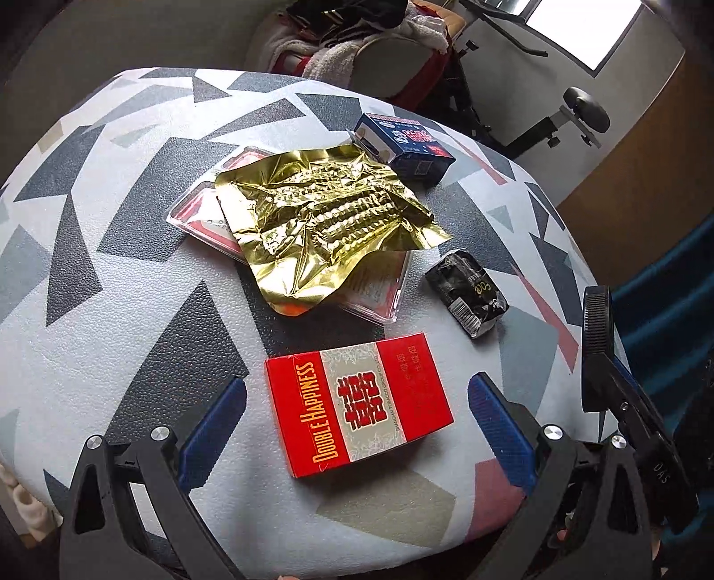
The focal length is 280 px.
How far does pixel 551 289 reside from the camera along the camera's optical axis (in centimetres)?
27.7

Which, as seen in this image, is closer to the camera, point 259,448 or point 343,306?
point 259,448

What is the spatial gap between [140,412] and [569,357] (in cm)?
37.2

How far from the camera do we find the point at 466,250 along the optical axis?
0.24m

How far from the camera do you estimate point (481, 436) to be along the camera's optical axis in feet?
0.52

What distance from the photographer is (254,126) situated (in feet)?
0.78

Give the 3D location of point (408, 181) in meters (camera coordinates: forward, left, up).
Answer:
(0.267, -0.056, 0.121)

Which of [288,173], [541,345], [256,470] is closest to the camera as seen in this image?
[256,470]

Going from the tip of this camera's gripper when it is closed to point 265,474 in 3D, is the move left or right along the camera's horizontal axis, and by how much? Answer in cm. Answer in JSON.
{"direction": "left", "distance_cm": 4.4}

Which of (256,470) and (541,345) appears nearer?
(256,470)

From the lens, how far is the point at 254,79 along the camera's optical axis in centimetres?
31.0

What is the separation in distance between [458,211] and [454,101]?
1037 mm

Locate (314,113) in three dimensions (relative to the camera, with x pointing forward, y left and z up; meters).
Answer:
(0.290, 0.052, 0.232)

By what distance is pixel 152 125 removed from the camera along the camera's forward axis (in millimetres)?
195

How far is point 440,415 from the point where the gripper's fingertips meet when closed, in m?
0.05

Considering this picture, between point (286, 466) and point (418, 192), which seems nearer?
point (286, 466)

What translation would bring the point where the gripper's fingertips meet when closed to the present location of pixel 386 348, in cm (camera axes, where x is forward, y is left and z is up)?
(0.8, -1.6, 0.8)

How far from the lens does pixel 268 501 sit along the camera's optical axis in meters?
0.10

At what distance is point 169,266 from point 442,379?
0.19 metres

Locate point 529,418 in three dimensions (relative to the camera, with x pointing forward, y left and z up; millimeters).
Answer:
(74, -60, -42)

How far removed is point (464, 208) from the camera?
28.4cm

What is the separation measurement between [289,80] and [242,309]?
0.41m

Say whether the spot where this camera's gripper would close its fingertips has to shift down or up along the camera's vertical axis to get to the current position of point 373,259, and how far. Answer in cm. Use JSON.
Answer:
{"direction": "up", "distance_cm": 5.8}

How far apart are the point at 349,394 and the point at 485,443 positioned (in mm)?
114

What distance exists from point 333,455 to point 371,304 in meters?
0.09

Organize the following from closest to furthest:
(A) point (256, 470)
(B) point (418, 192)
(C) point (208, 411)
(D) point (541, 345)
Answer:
(C) point (208, 411)
(A) point (256, 470)
(D) point (541, 345)
(B) point (418, 192)

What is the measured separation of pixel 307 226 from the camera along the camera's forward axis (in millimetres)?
145
